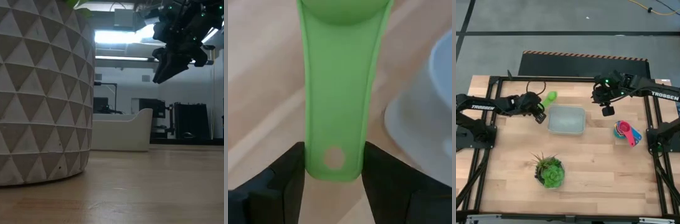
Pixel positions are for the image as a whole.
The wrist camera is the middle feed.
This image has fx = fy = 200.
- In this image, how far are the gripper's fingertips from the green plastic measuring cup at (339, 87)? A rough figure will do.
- about 4 cm
